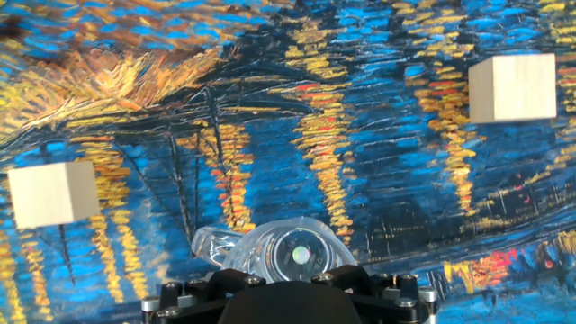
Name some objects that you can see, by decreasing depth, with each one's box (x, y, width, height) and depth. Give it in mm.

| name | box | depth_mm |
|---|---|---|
| light wooden cube | [8, 161, 92, 68] | 408 |
| light wooden cube | [469, 54, 87, 69] | 387 |

